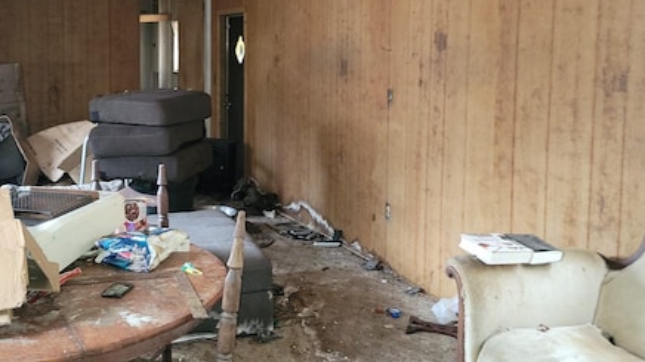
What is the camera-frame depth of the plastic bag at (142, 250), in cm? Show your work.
Edges: (94, 257), (190, 246)
True size parallel to the image plane: about 33.2 cm
Size in pixels = sqrt((190 - 94)^2 + (257 - 246)^2) = 97 px
Focal length: about 660 px
Depth = focal length * true size / size in pixels = 660 * 33.2 / 97 = 225.9 cm
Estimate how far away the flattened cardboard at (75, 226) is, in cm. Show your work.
Edges: (34, 240), (124, 198)
True size parallel to the image plane: about 33.8 cm
Size in pixels = sqrt((124 - 34)^2 + (240 - 198)^2) = 99 px
Depth = focal length * true size / size in pixels = 660 * 33.8 / 99 = 225.3 cm
